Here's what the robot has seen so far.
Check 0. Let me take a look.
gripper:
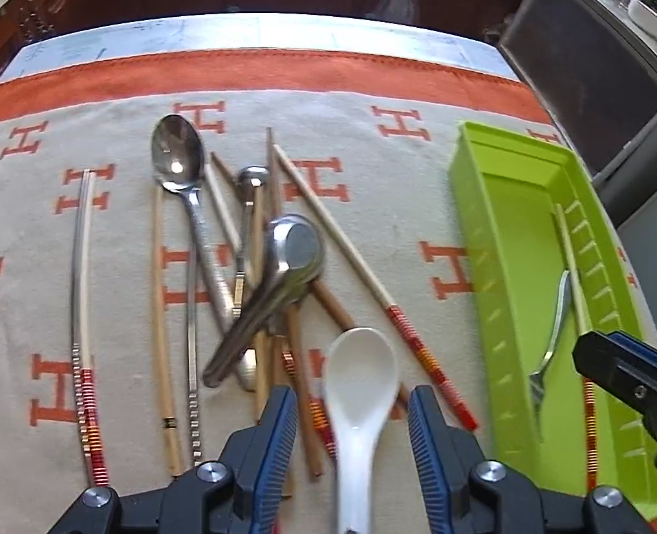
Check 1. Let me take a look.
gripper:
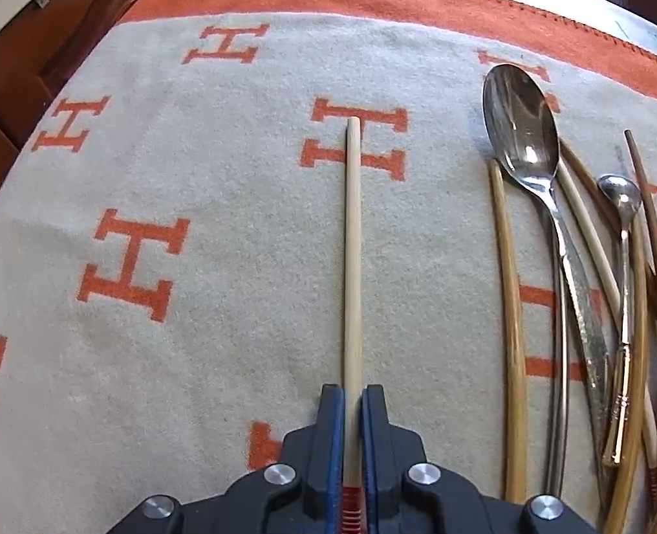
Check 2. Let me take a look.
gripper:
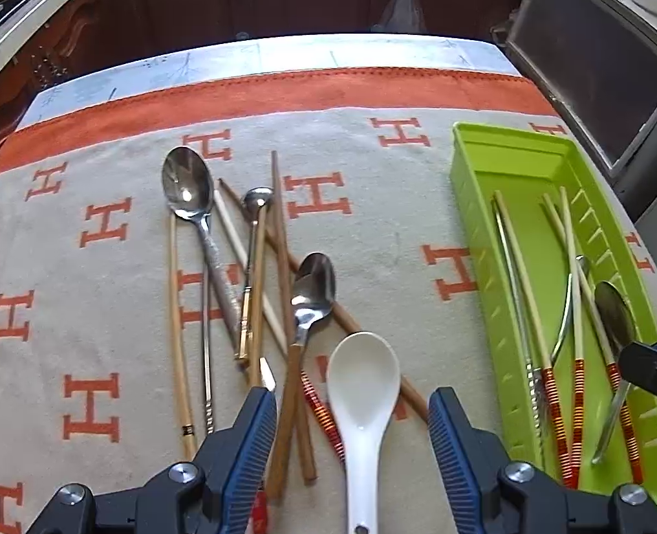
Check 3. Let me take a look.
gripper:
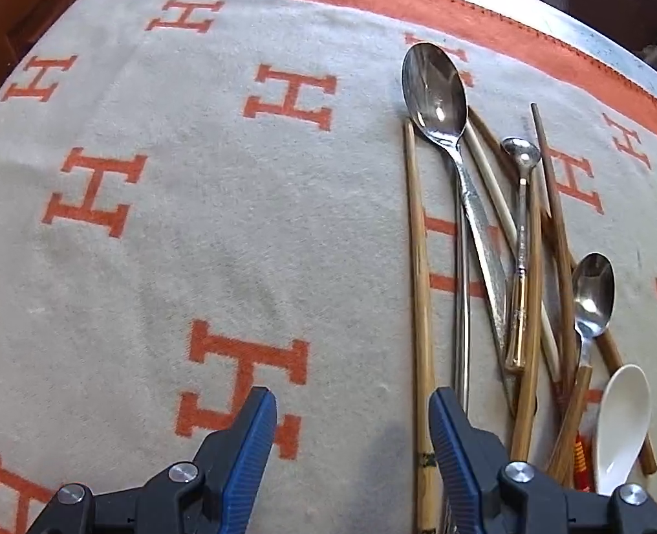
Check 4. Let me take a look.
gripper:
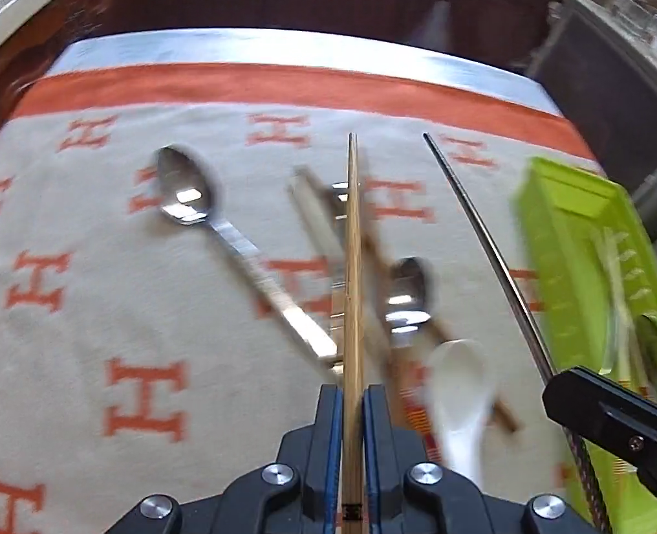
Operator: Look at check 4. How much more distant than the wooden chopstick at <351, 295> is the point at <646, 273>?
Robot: 0.113 metres
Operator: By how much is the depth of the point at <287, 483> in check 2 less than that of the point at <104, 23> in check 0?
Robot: 0.535 metres
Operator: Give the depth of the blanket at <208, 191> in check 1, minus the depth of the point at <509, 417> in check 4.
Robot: -0.047 metres
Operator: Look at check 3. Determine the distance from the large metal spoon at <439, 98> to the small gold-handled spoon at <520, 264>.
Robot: 0.097 metres
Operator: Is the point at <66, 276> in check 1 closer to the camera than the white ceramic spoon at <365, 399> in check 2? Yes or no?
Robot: Yes
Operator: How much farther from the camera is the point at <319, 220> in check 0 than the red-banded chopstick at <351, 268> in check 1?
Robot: 0.123 metres
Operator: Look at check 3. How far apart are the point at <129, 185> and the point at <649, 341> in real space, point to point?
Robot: 0.292 metres
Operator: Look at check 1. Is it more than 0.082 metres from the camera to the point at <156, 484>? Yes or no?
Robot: Yes
